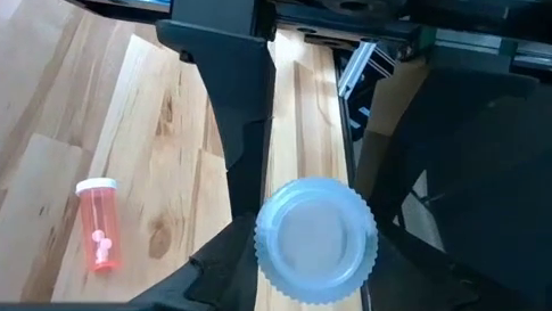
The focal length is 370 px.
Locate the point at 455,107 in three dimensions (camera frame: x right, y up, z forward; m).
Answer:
(0.059, 0.016, 0.120)

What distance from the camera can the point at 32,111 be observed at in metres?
0.28

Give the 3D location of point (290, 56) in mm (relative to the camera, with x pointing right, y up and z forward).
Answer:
(22, 145, 548)

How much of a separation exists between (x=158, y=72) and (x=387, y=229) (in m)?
0.33

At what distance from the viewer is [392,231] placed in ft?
0.30

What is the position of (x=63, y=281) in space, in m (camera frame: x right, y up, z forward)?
(-0.141, -0.084, 0.243)

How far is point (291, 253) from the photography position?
3.65 inches

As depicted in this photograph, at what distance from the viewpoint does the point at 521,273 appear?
5.217 ft

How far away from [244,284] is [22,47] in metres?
0.31

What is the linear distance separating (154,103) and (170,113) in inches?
0.68

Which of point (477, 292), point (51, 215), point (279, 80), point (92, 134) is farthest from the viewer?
point (279, 80)

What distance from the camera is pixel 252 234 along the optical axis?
0.09 meters

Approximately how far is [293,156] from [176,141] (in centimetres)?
15.3

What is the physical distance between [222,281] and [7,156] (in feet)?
0.85

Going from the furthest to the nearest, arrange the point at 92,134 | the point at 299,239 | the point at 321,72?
the point at 321,72
the point at 92,134
the point at 299,239

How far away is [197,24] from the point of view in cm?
9.8

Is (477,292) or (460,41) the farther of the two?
(460,41)

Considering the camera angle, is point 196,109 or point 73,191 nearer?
point 73,191

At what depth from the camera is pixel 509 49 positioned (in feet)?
0.36

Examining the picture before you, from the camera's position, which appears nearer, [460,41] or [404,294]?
[404,294]

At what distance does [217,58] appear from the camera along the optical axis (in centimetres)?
10.1

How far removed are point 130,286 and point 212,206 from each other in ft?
0.33

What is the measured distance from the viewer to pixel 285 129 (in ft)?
1.53
